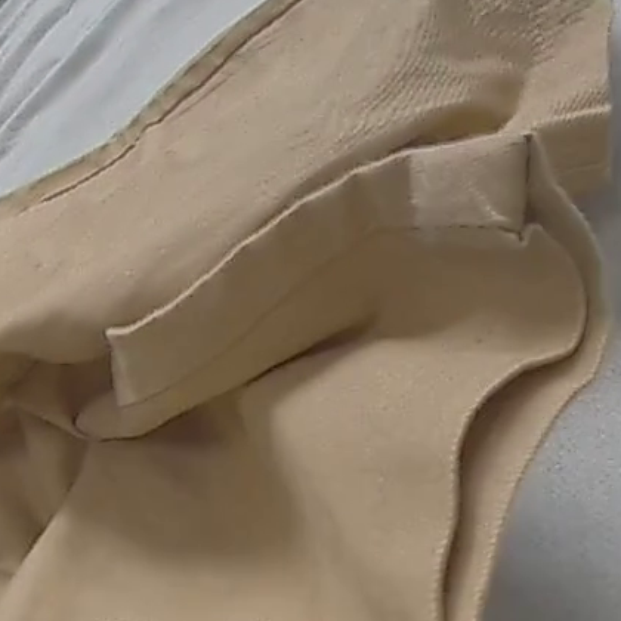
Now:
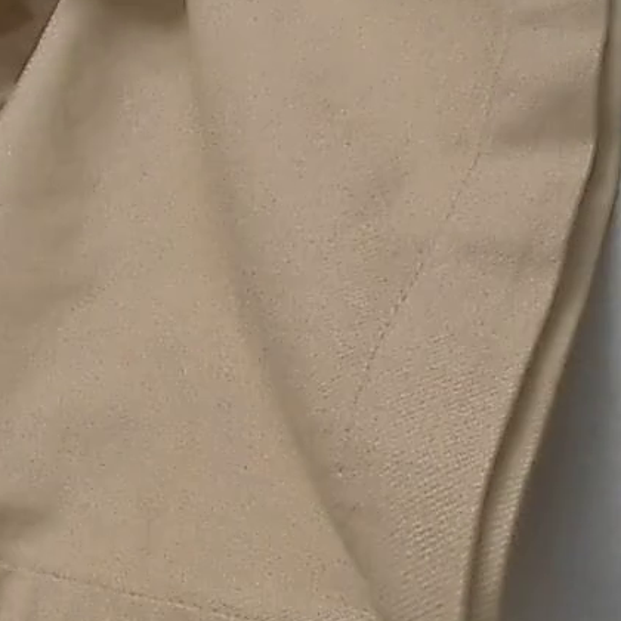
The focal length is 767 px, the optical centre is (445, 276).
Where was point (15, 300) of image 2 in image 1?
out of view
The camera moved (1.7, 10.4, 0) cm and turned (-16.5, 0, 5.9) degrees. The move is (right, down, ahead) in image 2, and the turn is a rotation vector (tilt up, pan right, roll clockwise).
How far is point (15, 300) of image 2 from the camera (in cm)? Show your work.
In image 1: out of view, so can't triangulate
Depth: about 16.1 cm
